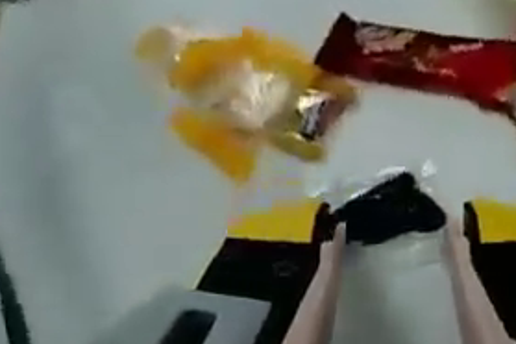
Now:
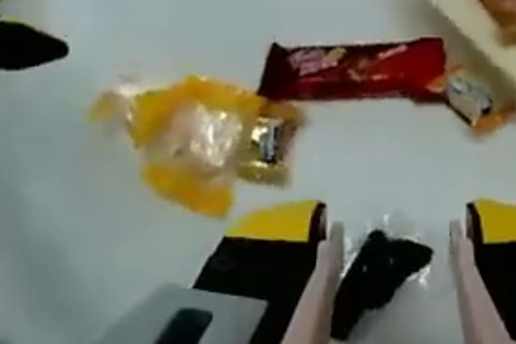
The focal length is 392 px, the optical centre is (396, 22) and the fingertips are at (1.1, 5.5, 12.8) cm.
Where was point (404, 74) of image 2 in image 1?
[472, 75]
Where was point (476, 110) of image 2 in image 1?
out of view
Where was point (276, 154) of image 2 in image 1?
[316, 130]
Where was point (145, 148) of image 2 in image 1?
[181, 92]
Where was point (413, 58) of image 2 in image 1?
[486, 59]
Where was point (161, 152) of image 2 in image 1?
[199, 101]
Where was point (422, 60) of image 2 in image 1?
[495, 63]
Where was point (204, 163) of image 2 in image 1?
[240, 122]
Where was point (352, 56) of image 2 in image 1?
[421, 43]
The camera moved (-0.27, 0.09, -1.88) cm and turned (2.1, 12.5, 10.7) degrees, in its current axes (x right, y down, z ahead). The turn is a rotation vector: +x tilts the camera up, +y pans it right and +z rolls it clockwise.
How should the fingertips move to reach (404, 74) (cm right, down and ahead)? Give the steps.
Match in image 1: (472, 75)
Lens distortion: small
Corrected for the turn = (472, 75) rotated by (-2.1, -12.5, -10.7) degrees = (396, 82)
Disparity in x = 396 - 404 = -8 px, too small to triangulate
Estimated depth ≈ 19.2 cm
Right of the camera = (x - centre x) × depth / focal length = (404 - 396) × 19.2 / 392 = 0.4 cm
Down from the camera = (y - centre y) × depth / focal length = (74 - 22) × 19.2 / 392 = 2.5 cm
Offset = (right, down, depth) - fingertips = (0.4, 2.5, 19.2) - (1.1, 5.5, 12.8) = (-0.7, -3.0, 6.4) cm
Is that point where the fingertips would close? no
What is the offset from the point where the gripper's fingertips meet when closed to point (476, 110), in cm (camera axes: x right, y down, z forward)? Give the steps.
Match in image 1: out of view, so can't triangulate
Estimated depth ≈ 17.4 cm
Right of the camera = (x - centre x) × depth / focal length = (476 - 396) × 17.4 / 392 = 3.6 cm
Down from the camera = (y - centre y) × depth / focal length = (110 - 22) × 17.4 / 392 = 3.9 cm
Offset = (right, down, depth) - fingertips = (3.6, 3.9, 17.4) - (1.1, 5.5, 12.8) = (2.5, -1.6, 4.6) cm
Is that point where the fingertips would close? no
